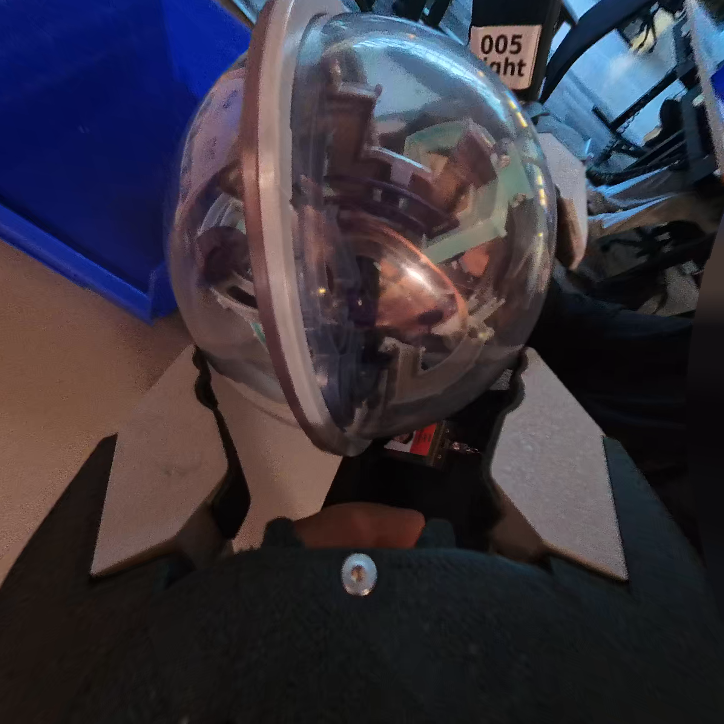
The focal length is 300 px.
1. Is the separation between point (222, 442) and the camera under 5 cm? Reply YES or NO.
NO.
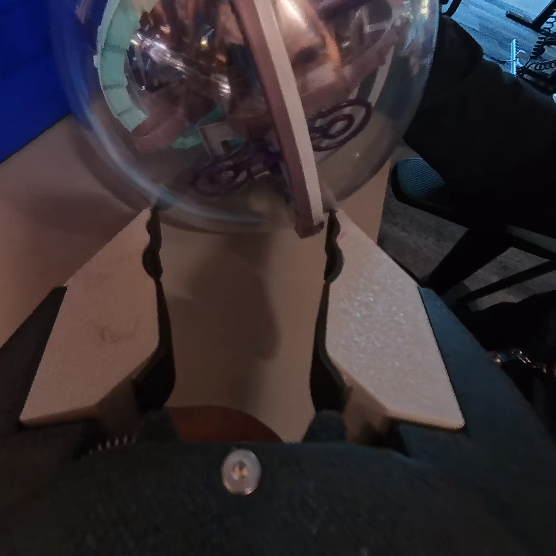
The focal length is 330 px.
2. Is the separation between point (442, 230) and the camera under 76 cm? Reply YES or NO.
NO.
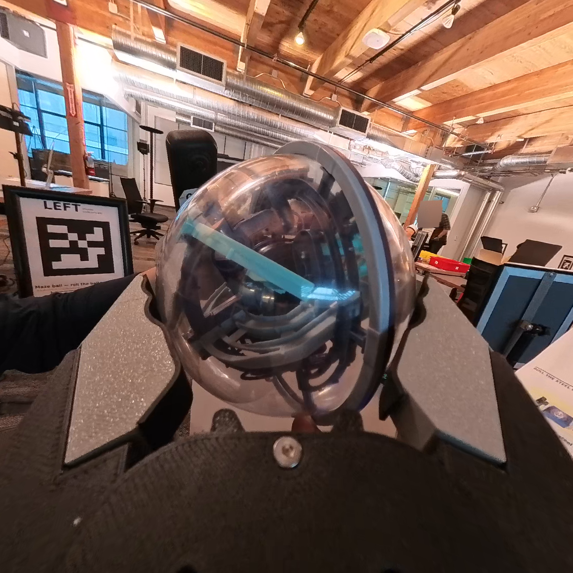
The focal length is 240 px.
3. Is the separation between point (120, 367) and the camera under 15 cm? Reply YES or NO.
YES.
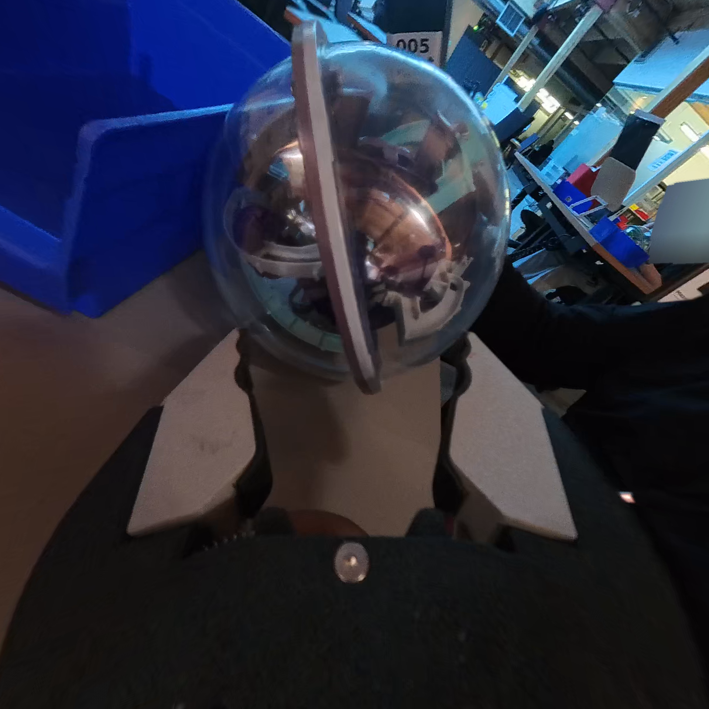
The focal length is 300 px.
4. Is the separation between point (270, 225) and the camera under 5 cm? Reply YES or NO.
NO.
